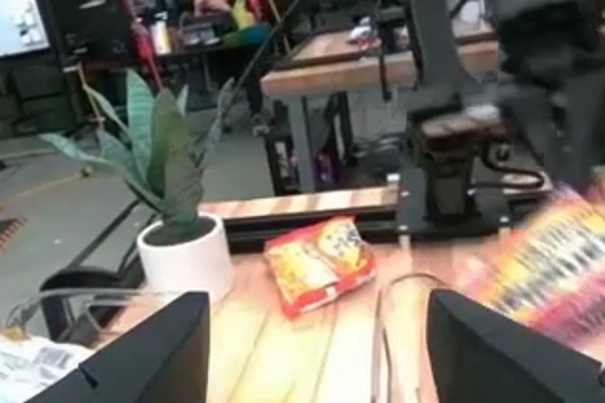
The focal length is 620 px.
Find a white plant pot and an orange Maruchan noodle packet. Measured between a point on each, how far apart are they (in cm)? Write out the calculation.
White plant pot: pixel (187, 266), depth ~ 66.6 cm
Orange Maruchan noodle packet: pixel (319, 256), depth ~ 67.1 cm
Difference in the image plane ~ 14.3 cm
Depth difference = 67.1 - 66.6 = 0.5 cm
Straight-line distance = sqrt(difference in the image plane**2 + depth difference**2) = sqrt(14.3**2 + 0.5**2) = 14.3 cm
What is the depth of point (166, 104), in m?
0.60
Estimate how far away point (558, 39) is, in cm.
35.5
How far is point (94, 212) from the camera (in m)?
3.74
